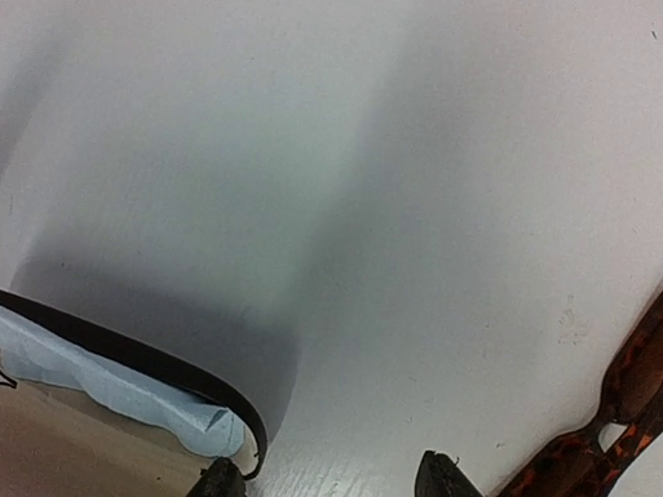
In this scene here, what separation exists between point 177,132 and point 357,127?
8.6 centimetres

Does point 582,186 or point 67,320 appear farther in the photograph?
point 582,186

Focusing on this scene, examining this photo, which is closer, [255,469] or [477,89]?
[255,469]

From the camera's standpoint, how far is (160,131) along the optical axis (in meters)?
0.201

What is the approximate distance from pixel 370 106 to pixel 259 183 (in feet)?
0.197

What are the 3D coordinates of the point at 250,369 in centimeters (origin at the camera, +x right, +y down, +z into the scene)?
(-3.4, 5.0, 17.7)

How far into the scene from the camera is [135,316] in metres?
0.186

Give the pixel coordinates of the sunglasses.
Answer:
(628,409)

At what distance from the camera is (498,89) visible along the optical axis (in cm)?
18.7

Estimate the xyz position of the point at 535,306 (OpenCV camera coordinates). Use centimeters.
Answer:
(8.4, 2.4, 16.8)

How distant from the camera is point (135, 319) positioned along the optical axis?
186 mm

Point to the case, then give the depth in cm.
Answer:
[42,460], 15.7 cm

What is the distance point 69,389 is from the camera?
0.573 feet

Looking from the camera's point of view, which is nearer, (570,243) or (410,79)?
(570,243)

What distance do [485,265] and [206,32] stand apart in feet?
0.590

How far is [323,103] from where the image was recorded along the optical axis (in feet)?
0.636

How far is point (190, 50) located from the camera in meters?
0.208

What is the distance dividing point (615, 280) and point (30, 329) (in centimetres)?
23.3

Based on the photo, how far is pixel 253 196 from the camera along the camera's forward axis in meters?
0.189
